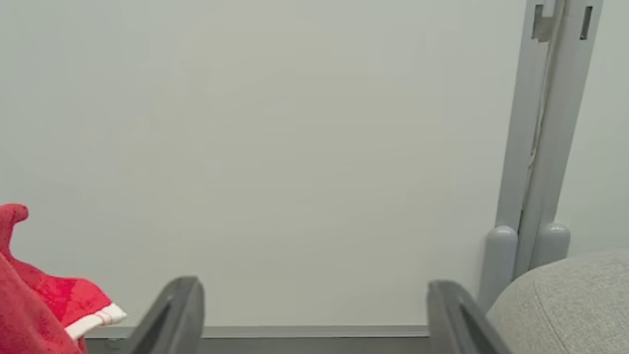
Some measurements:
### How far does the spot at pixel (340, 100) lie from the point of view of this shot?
67.9 cm

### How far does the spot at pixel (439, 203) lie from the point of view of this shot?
72.4 cm

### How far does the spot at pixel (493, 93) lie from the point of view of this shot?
67.5 cm

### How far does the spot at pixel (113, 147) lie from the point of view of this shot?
70.0 cm

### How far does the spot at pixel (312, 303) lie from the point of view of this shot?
77.7 cm

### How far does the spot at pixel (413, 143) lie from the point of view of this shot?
69.7 cm

